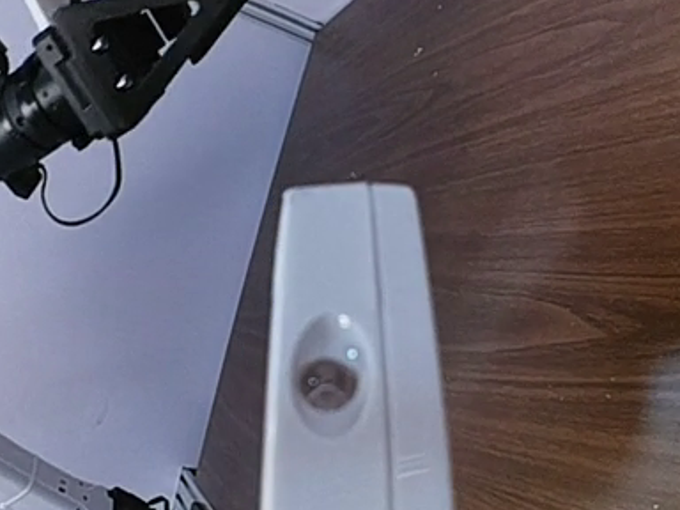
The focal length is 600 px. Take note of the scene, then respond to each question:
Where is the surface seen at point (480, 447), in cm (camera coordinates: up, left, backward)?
(-11.1, -8.1, -32.9)

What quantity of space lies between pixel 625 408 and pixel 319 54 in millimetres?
717

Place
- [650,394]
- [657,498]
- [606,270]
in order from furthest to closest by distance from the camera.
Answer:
[606,270] → [650,394] → [657,498]

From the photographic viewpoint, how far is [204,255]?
0.872m

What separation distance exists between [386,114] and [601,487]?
421mm

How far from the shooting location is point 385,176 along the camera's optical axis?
0.545 metres

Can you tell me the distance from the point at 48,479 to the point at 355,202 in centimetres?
58.8

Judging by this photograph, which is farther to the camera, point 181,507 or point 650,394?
point 181,507

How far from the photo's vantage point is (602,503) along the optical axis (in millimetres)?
243

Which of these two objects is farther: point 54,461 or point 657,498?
point 54,461

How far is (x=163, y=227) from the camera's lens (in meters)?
0.848

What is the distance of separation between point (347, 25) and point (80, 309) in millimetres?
541

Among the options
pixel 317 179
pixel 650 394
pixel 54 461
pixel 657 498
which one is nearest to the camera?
pixel 657 498

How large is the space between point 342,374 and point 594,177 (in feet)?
0.982

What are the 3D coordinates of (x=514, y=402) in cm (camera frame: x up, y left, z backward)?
(-8.2, -9.7, -31.8)

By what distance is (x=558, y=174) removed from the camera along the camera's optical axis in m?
0.337

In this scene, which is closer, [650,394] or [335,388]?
[335,388]

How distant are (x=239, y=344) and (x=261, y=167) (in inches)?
11.32

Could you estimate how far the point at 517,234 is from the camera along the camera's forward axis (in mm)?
358

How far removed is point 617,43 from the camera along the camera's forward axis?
0.316m

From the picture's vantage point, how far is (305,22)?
3.055 feet

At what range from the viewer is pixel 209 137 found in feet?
2.898

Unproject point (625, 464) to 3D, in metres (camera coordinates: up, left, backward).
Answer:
(-0.096, -0.129, -0.240)
